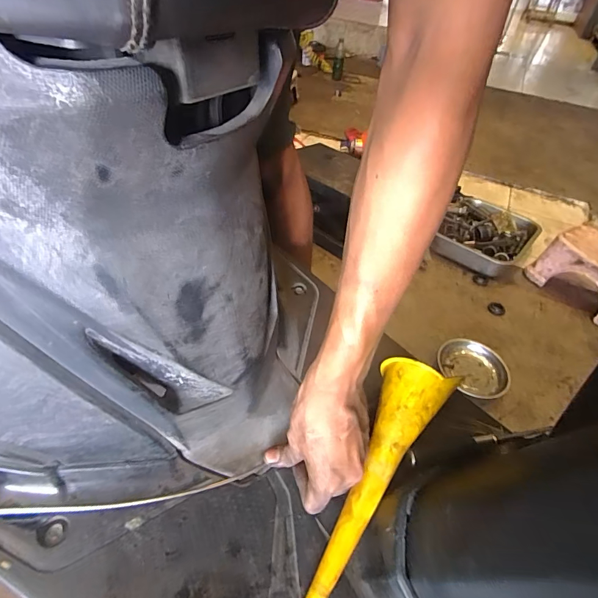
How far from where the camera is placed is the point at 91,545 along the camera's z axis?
0.290 metres

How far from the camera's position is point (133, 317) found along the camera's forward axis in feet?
0.745

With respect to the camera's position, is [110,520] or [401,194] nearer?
[401,194]

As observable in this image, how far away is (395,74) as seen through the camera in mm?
209

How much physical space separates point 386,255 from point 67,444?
273mm

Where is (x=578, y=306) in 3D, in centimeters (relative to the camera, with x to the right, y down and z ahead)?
(74.9, 1.9, 99.7)

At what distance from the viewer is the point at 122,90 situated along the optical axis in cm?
13.5

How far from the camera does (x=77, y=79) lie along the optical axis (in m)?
0.128

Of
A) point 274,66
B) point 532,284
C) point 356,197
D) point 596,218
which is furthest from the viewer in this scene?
point 596,218

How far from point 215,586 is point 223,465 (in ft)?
0.295

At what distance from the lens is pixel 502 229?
46.72 inches

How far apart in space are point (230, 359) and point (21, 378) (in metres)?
0.137

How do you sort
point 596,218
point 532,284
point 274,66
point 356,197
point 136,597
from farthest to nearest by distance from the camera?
point 596,218 → point 532,284 → point 136,597 → point 356,197 → point 274,66

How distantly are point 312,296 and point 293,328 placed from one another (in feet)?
0.199

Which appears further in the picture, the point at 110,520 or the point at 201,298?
the point at 110,520

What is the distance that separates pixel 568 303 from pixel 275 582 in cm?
105.1

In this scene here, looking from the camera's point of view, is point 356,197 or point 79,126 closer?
point 79,126

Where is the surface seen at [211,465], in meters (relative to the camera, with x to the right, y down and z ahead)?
(-0.081, 0.155, 0.346)

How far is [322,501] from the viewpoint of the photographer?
1.022 feet

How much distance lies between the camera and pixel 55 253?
0.190 m

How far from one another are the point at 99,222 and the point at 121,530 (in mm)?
255

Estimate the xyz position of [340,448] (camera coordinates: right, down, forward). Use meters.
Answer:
(0.033, 0.120, 0.299)

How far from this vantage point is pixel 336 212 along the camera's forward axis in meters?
1.057
